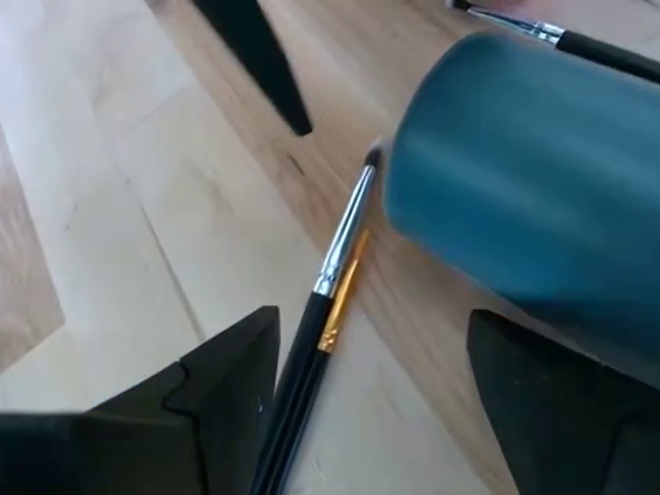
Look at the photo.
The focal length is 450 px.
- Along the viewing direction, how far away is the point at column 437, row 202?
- 8.5 cm
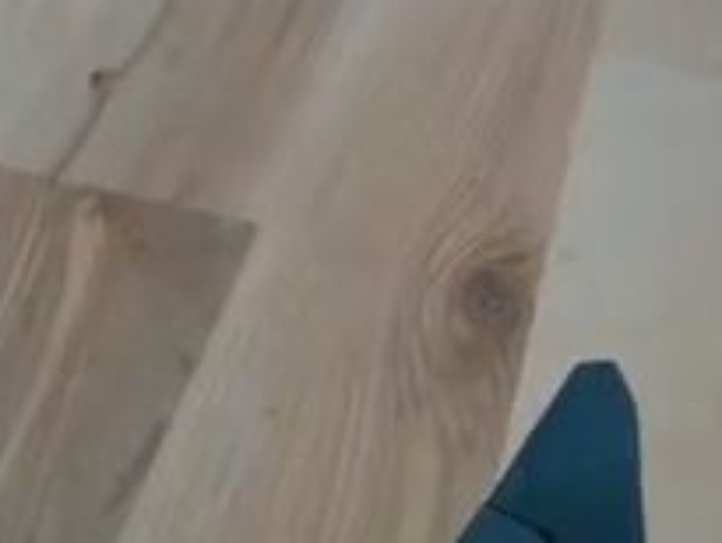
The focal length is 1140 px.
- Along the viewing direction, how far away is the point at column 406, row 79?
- 20.4 cm
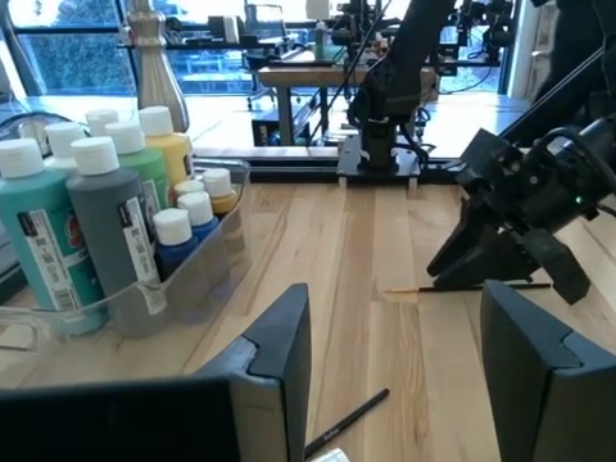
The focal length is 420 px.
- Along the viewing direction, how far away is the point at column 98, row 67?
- 420.5 cm
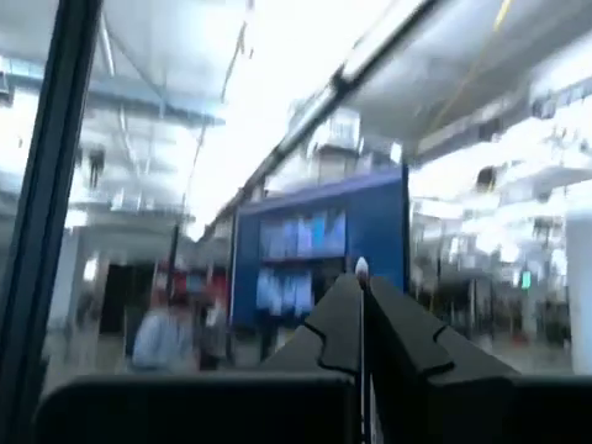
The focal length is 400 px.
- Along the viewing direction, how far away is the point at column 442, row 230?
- 476.2 cm
